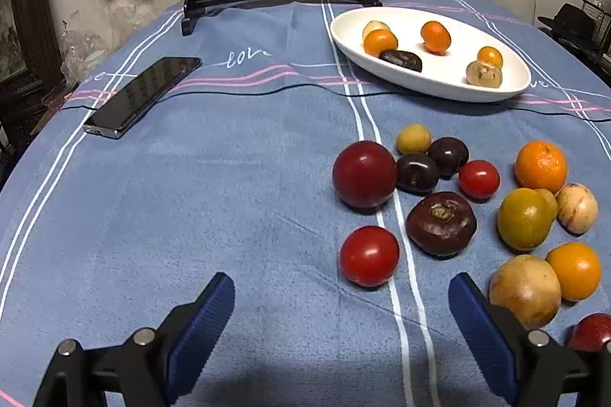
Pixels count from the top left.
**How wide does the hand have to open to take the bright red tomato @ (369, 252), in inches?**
The bright red tomato @ (369, 252) is approximately 1.2 in in width.

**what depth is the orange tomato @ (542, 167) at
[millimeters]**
The distance between the lens and the orange tomato @ (542, 167) is 192 mm.

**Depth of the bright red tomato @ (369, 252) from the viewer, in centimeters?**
Measured from the camera, the bright red tomato @ (369, 252) is 14.7 cm away.

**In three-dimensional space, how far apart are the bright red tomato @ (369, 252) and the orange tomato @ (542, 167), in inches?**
Taking depth into account, the bright red tomato @ (369, 252) and the orange tomato @ (542, 167) are 6.0 in apart.

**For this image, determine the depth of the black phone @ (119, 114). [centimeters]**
The camera sees the black phone @ (119, 114) at a depth of 24.8 cm.

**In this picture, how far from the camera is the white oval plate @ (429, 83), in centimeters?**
Relative to the camera, the white oval plate @ (429, 83) sits at a depth of 25.2 cm.

